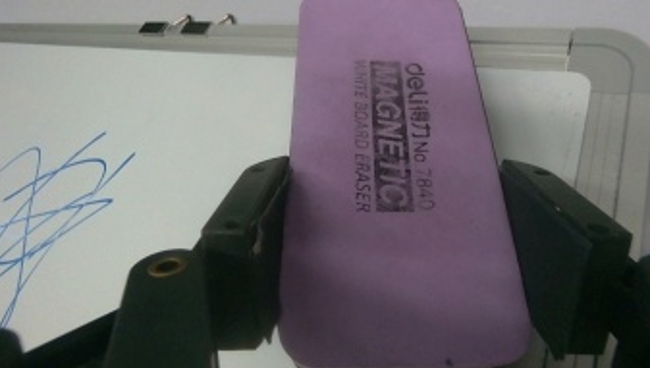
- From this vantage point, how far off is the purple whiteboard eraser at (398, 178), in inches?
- 3.6 in.
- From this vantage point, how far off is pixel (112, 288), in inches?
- 6.6 in.
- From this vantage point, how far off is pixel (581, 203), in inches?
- 2.9 in.
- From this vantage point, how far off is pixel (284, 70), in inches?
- 7.2 in.
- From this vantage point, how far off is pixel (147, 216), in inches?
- 7.0 in.
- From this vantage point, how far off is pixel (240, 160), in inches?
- 6.7 in.
